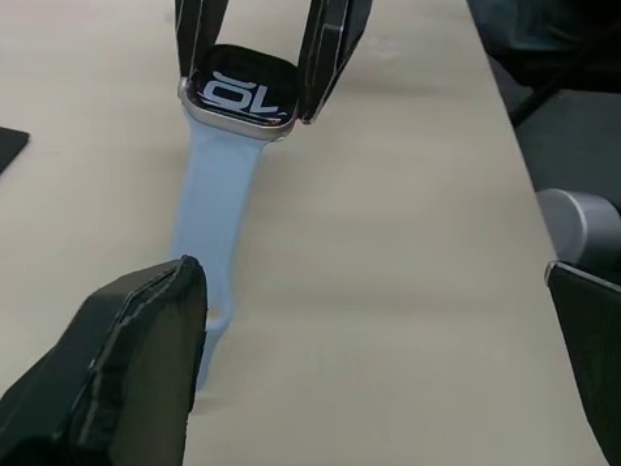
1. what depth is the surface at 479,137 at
273 millimetres
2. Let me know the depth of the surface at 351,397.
174 millimetres
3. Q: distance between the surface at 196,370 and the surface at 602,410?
69 millimetres
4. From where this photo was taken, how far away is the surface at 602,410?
78 millimetres
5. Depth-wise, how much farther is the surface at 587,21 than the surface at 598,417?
799 millimetres
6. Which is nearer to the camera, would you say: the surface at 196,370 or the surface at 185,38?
the surface at 196,370
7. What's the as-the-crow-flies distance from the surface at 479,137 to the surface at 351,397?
165 millimetres
